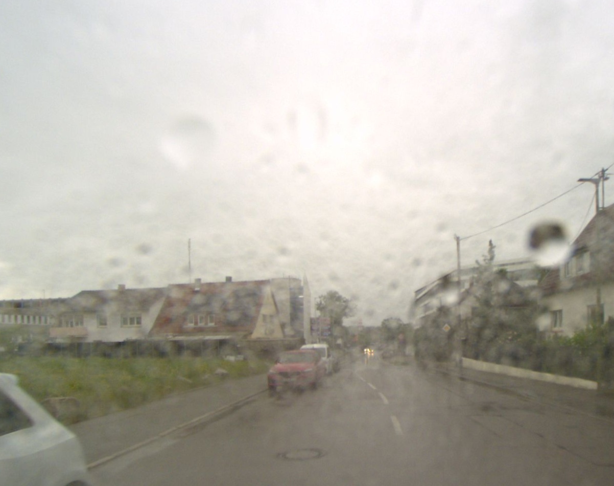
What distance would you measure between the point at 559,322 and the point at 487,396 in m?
14.8

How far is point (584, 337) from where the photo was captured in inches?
617

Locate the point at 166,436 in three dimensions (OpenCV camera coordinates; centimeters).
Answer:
(-274, 379, 908)

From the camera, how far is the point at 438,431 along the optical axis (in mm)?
7725

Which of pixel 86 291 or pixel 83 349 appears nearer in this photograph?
pixel 83 349

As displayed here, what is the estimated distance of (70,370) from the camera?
2399 centimetres

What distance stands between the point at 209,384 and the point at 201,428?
9433 mm

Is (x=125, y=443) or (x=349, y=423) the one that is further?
(x=349, y=423)

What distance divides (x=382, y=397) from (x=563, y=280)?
16231 mm

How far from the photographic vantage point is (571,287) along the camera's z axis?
2309 centimetres

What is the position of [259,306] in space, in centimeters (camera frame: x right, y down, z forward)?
(-478, 685, 5054)

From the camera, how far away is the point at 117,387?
47.9ft

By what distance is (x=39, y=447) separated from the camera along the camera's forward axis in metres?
3.39

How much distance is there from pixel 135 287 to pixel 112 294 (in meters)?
2.54

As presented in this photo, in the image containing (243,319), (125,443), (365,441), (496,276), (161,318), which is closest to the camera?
(365,441)

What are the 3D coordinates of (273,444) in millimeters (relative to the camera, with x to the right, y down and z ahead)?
(-595, 3493, 7789)

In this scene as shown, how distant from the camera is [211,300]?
173 feet

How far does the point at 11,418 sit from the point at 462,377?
829 inches

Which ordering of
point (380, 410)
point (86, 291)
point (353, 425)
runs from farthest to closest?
point (86, 291)
point (380, 410)
point (353, 425)

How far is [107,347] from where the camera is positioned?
162 ft

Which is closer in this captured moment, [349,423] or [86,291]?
[349,423]

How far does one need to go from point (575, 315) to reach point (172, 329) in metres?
40.9

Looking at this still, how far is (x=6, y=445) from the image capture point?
120 inches
